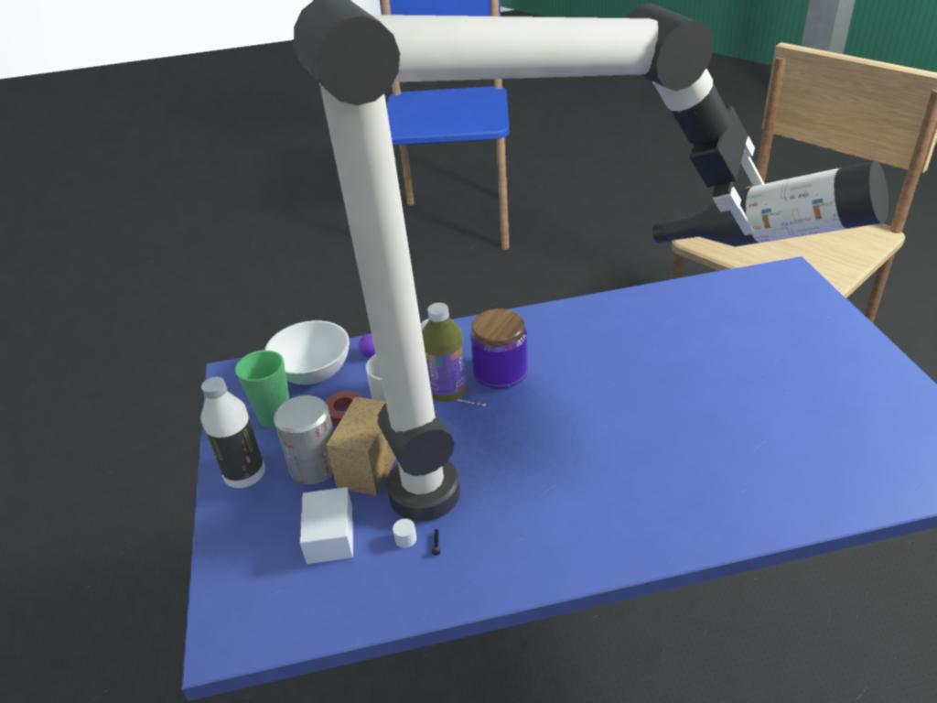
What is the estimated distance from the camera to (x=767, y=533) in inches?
39.53

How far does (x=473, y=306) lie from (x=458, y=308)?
1.95 inches

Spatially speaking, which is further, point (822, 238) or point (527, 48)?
point (822, 238)

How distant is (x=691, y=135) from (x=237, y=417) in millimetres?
684

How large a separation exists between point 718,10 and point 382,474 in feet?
13.132

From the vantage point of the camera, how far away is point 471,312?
8.624 ft

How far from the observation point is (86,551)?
1.955 meters

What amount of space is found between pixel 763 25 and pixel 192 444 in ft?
11.691

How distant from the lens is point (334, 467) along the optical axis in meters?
1.084

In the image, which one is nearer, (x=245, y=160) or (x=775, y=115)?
(x=775, y=115)

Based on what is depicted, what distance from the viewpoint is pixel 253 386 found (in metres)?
1.154

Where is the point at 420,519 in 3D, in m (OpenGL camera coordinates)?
(-0.064, -0.223, -1.048)

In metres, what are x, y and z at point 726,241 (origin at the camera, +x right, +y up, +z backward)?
(0.350, 0.149, -1.070)

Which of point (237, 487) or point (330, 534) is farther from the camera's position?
point (237, 487)

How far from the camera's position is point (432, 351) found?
46.32 inches

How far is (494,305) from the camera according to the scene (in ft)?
8.702

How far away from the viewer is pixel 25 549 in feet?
6.470

